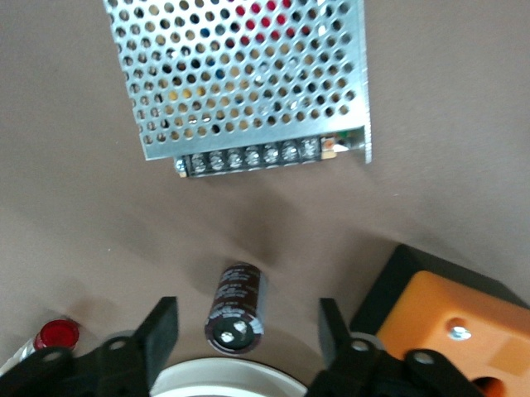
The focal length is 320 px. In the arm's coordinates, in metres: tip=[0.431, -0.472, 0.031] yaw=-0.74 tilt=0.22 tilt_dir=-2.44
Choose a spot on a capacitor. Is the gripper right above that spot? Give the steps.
Capacitor: pixel (238, 308)
Where the gripper would land: (247, 323)
Gap right in the image ≈ -0.004 m
Gap up in the image ≈ 0.013 m
Image right, in the arm's axes = (cos(yaw), sin(yaw)) = (cos(-0.74), sin(-0.74)) = (0.738, -0.674)
Image up, in the arm's axes = (-sin(yaw), cos(yaw)) = (0.674, 0.738)
Move = gap right · image right + gap up · image up = -0.004 · (0.738, -0.674) + 0.013 · (0.674, 0.738) = (0.006, 0.012) m
Target = tip + move = (0.431, -0.472) + (0.006, 0.012) = (0.437, -0.460) m
Length of the move = √(0.006² + 0.012²) = 0.013 m
Lined up (within 0.02 m)? 0.013 < 0.02, so yes
